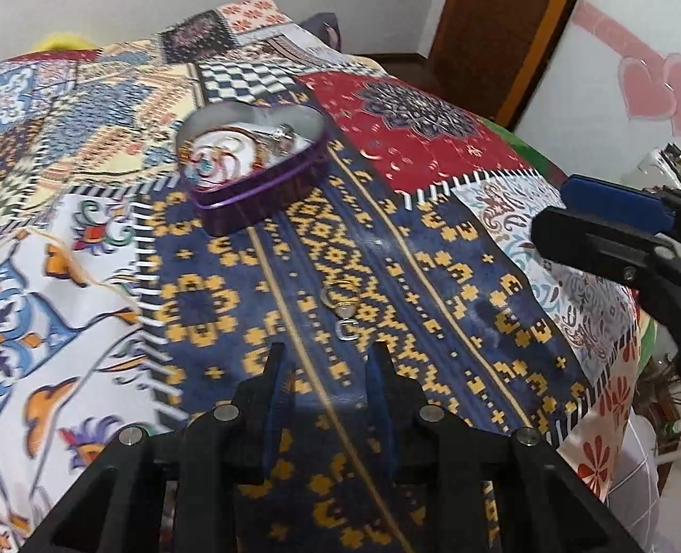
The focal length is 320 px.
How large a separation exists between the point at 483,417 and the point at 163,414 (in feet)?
0.424

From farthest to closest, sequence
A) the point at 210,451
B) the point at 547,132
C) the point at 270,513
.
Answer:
the point at 547,132, the point at 270,513, the point at 210,451

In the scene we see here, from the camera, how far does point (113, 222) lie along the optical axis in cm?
16.6

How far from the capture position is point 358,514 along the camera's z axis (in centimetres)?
9.7

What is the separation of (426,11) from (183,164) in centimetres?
218.8

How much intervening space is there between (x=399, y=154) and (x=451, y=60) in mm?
1950

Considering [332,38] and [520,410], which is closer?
[520,410]

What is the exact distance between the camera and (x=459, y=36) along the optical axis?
4.687 feet

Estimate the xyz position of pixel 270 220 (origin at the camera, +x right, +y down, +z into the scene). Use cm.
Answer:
(-4.1, -3.2, 18.4)

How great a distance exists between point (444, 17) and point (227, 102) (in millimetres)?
2065

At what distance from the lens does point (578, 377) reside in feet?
0.434

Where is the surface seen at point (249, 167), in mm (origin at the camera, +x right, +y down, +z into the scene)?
(-53, -64, 176)

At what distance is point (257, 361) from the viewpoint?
136 millimetres

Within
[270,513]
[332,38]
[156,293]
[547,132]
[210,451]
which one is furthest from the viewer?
[332,38]

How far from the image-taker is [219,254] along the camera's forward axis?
0.167m

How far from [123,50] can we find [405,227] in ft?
2.324

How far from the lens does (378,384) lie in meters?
0.095

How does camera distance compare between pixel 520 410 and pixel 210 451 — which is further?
pixel 520 410

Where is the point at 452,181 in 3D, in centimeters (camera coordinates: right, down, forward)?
(7.6, -6.4, 20.3)

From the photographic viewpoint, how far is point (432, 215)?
18.5 centimetres

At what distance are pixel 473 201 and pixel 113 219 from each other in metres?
0.232

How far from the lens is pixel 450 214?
0.186m

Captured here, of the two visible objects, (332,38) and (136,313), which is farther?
(332,38)
